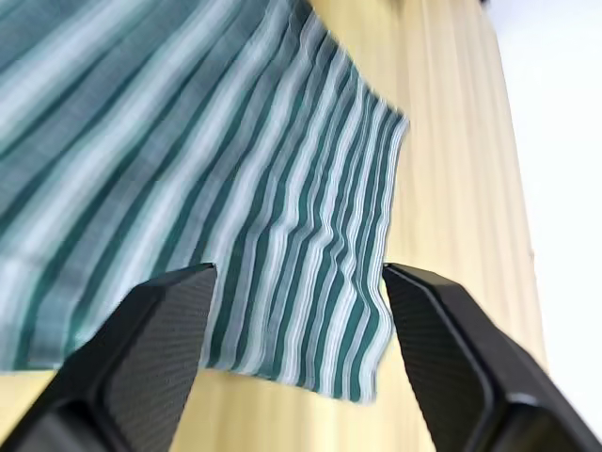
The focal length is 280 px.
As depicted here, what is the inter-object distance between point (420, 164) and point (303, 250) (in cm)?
24.7

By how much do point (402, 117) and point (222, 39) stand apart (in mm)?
242

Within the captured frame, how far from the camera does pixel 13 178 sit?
0.123 meters

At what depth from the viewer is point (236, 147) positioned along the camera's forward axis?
199mm

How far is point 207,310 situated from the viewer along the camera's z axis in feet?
0.313

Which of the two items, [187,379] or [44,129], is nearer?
[187,379]

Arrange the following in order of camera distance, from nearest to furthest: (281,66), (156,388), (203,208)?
(156,388), (203,208), (281,66)

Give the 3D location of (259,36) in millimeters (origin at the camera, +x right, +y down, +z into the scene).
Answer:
(-33, -168, 231)

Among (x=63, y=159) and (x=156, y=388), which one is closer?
(x=156, y=388)

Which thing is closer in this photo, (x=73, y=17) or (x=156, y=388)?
(x=156, y=388)

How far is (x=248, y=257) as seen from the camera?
0.616 ft

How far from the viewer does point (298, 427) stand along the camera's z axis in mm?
192

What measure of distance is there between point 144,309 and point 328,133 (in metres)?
0.245

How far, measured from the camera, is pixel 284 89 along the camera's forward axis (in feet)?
0.786

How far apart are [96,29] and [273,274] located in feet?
0.559

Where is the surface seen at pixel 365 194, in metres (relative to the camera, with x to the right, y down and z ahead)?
(0.065, -0.050, 0.285)

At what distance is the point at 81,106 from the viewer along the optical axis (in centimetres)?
14.4

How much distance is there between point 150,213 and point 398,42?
0.419m

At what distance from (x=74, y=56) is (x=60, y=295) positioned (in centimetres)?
12.1

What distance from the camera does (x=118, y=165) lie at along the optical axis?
0.149 m

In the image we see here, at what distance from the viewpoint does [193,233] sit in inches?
6.60

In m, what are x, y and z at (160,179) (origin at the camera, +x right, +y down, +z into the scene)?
(-0.078, -0.036, 0.160)

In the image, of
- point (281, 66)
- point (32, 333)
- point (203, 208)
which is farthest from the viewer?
point (281, 66)
